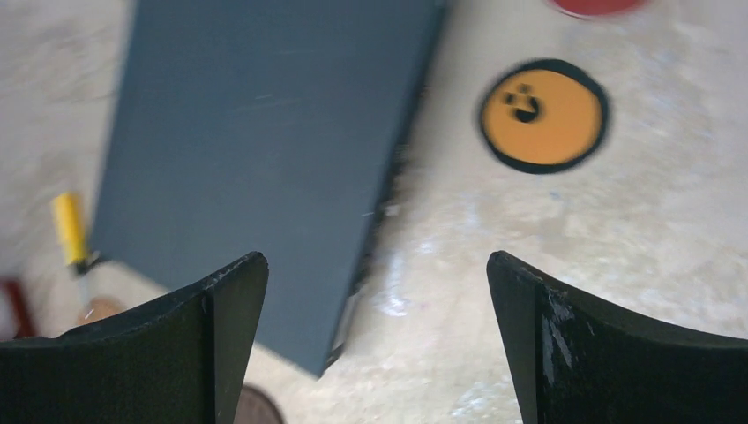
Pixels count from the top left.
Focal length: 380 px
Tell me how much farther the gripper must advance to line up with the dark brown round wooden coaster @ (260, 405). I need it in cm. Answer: 1.0 centimetres.
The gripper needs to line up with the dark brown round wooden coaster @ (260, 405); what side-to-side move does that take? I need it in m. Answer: Left 0.119 metres.
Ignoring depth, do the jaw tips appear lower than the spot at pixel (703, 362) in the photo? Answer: No.
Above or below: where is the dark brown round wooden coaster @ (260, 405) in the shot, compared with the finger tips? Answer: Below.
